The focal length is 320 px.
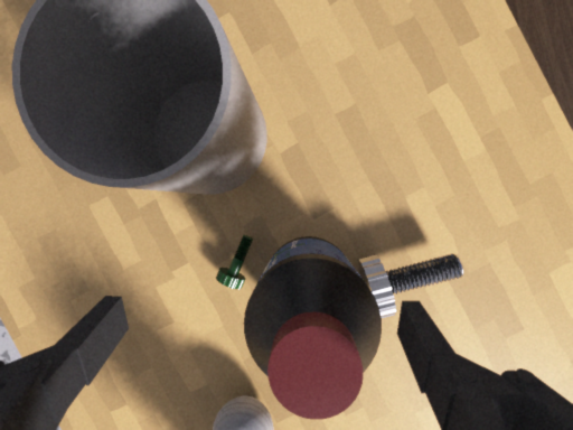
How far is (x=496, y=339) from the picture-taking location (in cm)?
22.1

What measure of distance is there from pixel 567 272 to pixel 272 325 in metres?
0.216

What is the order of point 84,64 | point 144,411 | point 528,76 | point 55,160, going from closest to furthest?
point 55,160
point 84,64
point 528,76
point 144,411

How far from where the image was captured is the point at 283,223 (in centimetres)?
22.5

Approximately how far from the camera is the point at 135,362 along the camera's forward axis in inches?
9.25

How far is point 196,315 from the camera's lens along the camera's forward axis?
231 millimetres

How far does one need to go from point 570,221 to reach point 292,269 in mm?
204

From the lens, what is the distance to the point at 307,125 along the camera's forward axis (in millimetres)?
222

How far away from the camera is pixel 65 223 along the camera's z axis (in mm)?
233

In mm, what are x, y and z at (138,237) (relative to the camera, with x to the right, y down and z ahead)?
(-106, 16, 231)

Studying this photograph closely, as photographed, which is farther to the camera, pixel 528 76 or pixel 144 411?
pixel 144 411

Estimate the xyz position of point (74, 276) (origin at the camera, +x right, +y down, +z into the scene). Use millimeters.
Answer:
(-154, 44, 235)

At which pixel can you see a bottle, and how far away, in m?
[312,336], 0.101 m

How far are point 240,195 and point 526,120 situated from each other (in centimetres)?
19.8

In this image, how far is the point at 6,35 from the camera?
0.755 ft

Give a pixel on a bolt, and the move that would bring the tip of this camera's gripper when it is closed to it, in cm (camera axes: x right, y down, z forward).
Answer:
(233, 272), offset (-2.5, 0.0, 9.0)

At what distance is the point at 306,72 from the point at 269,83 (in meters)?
0.026

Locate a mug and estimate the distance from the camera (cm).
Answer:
(138, 94), 19.2 cm

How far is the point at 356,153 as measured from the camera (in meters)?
0.221
